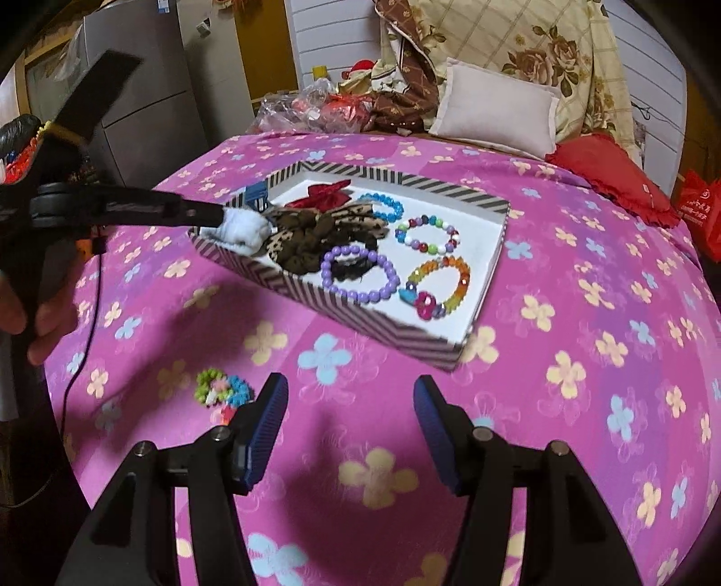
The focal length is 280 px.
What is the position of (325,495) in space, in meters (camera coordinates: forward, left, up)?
(0.137, 0.013, -0.111)

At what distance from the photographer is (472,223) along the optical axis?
0.983 feet

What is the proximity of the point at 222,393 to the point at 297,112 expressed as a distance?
38.98 inches

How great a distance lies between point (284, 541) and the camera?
0.383 feet

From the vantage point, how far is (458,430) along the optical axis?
0.259 feet

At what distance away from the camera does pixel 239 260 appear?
0.251m

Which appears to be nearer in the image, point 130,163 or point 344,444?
point 344,444

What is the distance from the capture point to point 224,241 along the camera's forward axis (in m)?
0.290

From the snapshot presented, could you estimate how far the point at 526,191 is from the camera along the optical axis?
0.366 meters

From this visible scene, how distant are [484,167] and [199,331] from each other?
1.601 ft

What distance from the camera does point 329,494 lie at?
0.137 metres

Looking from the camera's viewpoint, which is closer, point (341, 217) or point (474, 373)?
point (474, 373)

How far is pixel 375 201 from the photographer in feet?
1.146

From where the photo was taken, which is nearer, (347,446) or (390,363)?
(347,446)

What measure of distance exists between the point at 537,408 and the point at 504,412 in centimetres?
2.7

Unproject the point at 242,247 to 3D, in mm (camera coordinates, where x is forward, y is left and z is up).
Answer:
(285, 116, 67)

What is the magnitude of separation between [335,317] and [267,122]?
0.882 meters

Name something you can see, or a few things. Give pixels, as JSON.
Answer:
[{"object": "bed", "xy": [586, 280]}, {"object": "tray", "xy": [342, 293]}]
